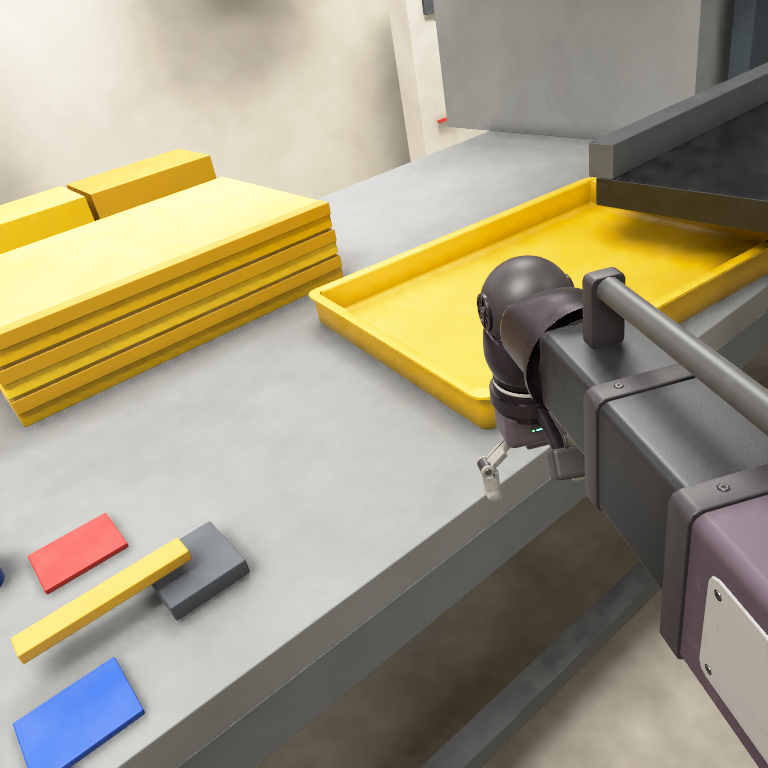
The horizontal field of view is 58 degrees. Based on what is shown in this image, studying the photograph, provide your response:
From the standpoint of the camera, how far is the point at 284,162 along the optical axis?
177.57 inches

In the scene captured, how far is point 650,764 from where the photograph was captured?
4.353 ft

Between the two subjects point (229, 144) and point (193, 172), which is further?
point (229, 144)

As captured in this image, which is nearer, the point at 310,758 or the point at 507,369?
the point at 507,369

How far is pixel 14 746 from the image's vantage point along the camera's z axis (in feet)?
2.05

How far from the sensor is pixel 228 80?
13.473 feet

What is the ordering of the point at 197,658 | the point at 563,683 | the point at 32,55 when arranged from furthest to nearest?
the point at 32,55 > the point at 563,683 > the point at 197,658

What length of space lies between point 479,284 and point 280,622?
75.9 cm

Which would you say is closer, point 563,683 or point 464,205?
point 563,683

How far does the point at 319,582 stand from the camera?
2.392 feet

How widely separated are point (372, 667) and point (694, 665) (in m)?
0.53

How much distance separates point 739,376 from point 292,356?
0.92 meters

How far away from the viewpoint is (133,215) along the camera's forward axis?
148.6 cm

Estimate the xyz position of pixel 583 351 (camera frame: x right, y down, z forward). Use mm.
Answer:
(121, -20, 418)

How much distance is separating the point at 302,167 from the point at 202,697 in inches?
171.29

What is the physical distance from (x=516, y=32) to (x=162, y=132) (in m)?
2.63

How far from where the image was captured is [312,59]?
14.417 feet

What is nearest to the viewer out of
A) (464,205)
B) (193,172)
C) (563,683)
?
(563,683)

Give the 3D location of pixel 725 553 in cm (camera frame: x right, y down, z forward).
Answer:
(12.8, 6.4, 25.8)

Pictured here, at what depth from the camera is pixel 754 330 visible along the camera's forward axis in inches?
44.06

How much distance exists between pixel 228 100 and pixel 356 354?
11.670ft

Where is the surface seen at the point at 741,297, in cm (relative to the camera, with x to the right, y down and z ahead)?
(56.0, -13.6, 107.6)

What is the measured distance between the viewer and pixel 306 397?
104.6 centimetres
